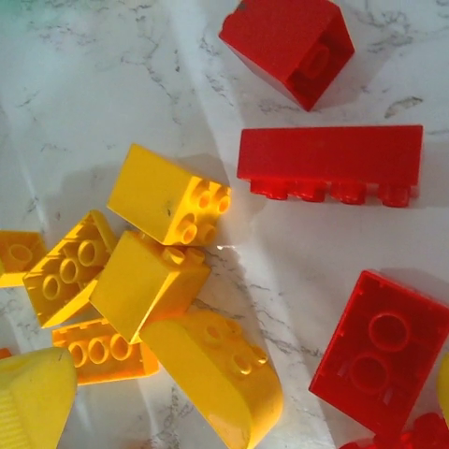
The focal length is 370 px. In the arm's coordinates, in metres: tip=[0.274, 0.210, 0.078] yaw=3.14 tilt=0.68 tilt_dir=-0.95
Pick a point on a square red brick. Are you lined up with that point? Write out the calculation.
Square red brick: at (383, 348)
Where the gripper would land if it went straight down: (326, 330)
Gap right in the image: about 0.025 m
Gap up in the image: about -0.001 m
Image right, in the arm's axes = (cos(yaw), sin(yaw)) = (cos(3.14), sin(3.14)) = (-1.000, 0.002)
Image up, in the arm's axes = (-sin(yaw), cos(yaw)) = (-0.002, -1.000)
Move = gap right * image right + gap up * image up = 0.025 * (-1.000, 0.002) + (-0.001) * (-0.002, -1.000) = (-0.025, 0.001) m
Goal = tip + move = (0.274, 0.210) + (-0.025, 0.001) = (0.249, 0.211) m
Distance to move = sqrt((-0.025)^2 + 0.001^2) = 0.025 m
Lined up (within 0.02 m)? 0.025 >= 0.02, so no
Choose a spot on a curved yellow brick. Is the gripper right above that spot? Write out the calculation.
Curved yellow brick: at (217, 374)
Where the gripper would land if it went straight down: (326, 330)
Gap right in the image: about -0.034 m
Gap up in the image: about -0.014 m
Image right, in the arm's axes = (cos(yaw), sin(yaw)) = (cos(3.14), sin(3.14)) = (-1.000, 0.002)
Image up, in the arm's axes = (-sin(yaw), cos(yaw)) = (-0.002, -1.000)
Move = gap right * image right + gap up * image up = -0.034 * (-1.000, 0.002) + (-0.014) * (-0.002, -1.000) = (0.034, 0.014) m
Goal = tip + move = (0.274, 0.210) + (0.034, 0.014) = (0.308, 0.224) m
Distance to move = sqrt(0.034^2 + 0.014^2) = 0.037 m
Lined up (within 0.02 m)? 0.037 >= 0.02, so no
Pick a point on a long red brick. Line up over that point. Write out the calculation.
Long red brick: at (329, 154)
Where the gripper would land if it went straight down: (326, 330)
Gap right in the image: about 0.011 m
Gap up in the image: about 0.064 m
Image right, in the arm's axes = (cos(yaw), sin(yaw)) = (cos(3.14), sin(3.14)) = (-1.000, 0.002)
Image up, in the arm's axes = (-sin(yaw), cos(yaw)) = (-0.002, -1.000)
Move = gap right * image right + gap up * image up = 0.011 * (-1.000, 0.002) + 0.064 * (-0.002, -1.000) = (-0.011, -0.064) m
Goal = tip + move = (0.274, 0.210) + (-0.011, -0.064) = (0.263, 0.146) m
Distance to move = sqrt((-0.011)^2 + (-0.064)^2) = 0.065 m
Lined up to begin with (within 0.02 m)? 0.065 >= 0.02, so no
